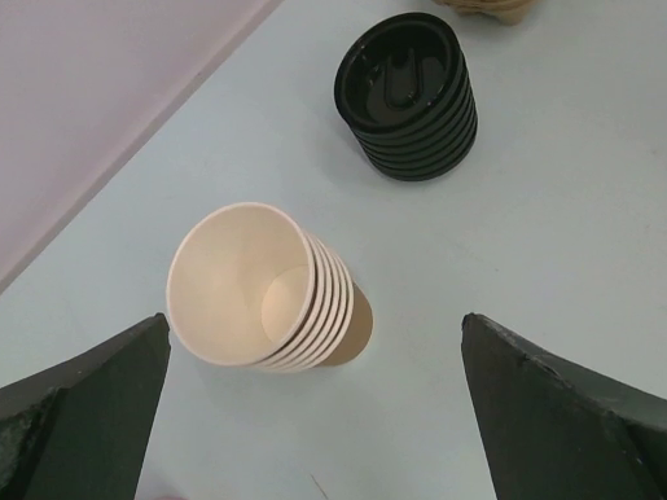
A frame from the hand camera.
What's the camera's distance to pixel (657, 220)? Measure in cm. Somewhere near 33.9 centimeters.
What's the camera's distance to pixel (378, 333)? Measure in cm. Somewhere near 38.4 centimeters.
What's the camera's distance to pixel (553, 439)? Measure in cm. Somewhere near 9.2 centimeters.
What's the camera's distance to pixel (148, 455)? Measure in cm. Somewhere near 42.4 centimeters.
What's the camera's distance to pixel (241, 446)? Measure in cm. Somewhere near 39.6 centimeters.
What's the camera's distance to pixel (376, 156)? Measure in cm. Somewhere near 37.6 centimeters.
